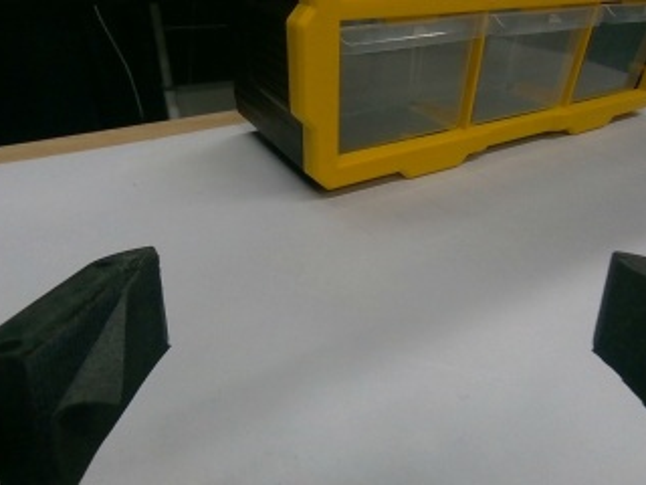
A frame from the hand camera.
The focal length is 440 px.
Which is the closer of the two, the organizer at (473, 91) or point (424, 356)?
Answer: Point (424, 356)
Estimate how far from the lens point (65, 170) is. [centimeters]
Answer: 33.3 centimeters
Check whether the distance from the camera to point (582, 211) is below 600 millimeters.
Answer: Yes
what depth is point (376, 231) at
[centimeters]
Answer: 26.5 centimeters
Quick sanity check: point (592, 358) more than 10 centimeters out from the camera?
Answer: Yes
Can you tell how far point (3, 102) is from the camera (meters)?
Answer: 1.202 meters
